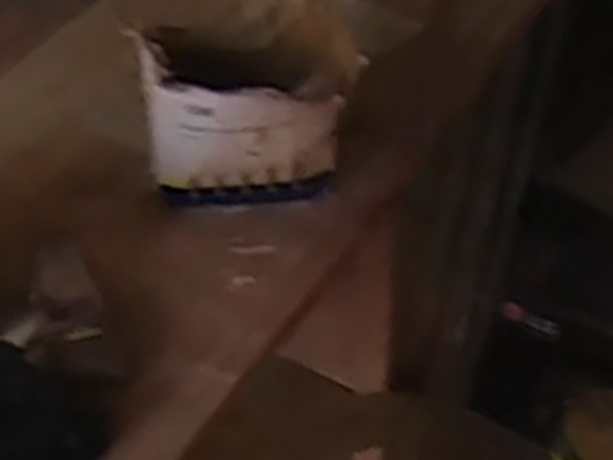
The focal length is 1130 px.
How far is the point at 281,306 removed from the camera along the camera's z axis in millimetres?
714

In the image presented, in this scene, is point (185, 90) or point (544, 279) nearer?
point (185, 90)

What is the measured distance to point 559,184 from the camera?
150.1 centimetres

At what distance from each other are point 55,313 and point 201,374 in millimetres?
96

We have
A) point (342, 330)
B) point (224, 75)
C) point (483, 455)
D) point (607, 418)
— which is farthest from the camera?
point (483, 455)

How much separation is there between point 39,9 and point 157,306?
1.707 m

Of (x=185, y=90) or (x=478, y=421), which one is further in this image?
(x=478, y=421)

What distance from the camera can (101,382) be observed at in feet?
2.094

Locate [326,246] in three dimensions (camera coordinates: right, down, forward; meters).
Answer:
(0.014, 0.012, 0.775)

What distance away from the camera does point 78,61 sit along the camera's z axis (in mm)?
900

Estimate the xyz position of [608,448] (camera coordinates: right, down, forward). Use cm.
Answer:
(37.9, 27.5, 145.0)

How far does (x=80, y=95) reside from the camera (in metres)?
0.894

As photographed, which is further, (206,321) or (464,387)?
(464,387)

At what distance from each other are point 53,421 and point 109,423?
35 mm

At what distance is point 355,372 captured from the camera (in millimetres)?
1161

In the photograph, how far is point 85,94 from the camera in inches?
35.21

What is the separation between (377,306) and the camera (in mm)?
1088

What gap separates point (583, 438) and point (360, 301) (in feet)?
1.636

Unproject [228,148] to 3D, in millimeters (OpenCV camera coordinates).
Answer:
(-51, -53, 729)

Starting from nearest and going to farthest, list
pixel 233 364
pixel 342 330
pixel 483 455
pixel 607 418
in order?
pixel 233 364 < pixel 342 330 < pixel 607 418 < pixel 483 455

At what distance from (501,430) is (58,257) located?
1.078 meters

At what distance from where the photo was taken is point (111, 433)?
618mm

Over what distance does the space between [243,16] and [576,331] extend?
2.769 feet
